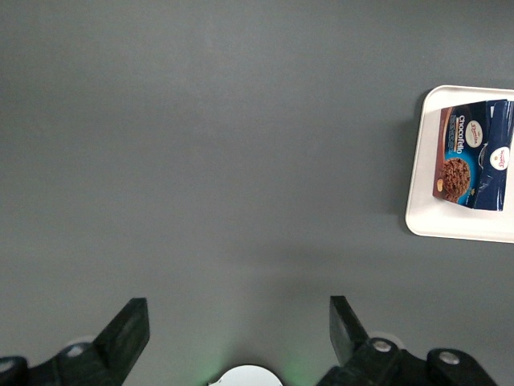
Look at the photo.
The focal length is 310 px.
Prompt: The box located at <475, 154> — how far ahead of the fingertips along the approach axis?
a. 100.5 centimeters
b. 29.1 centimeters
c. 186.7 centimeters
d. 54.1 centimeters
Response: b

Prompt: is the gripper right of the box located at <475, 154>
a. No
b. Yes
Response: a

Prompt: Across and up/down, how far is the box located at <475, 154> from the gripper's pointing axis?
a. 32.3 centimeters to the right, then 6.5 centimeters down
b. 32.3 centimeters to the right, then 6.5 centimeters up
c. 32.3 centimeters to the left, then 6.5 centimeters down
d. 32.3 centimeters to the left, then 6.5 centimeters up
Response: b

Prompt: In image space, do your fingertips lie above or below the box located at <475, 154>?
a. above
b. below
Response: b

